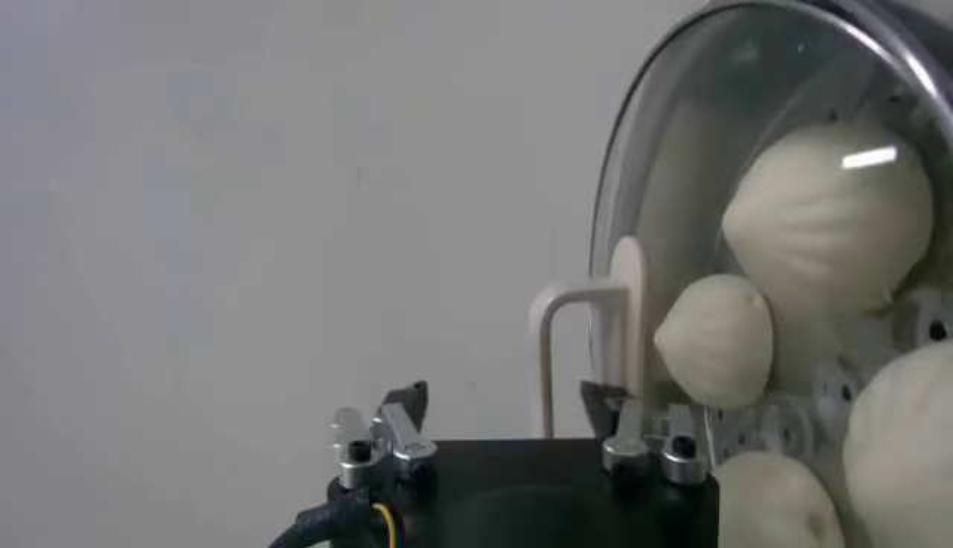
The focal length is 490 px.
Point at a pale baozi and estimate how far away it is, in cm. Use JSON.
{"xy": [712, 334], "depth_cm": 26.6}
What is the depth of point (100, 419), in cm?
55.7
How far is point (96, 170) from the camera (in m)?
0.553
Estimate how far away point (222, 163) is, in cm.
54.6
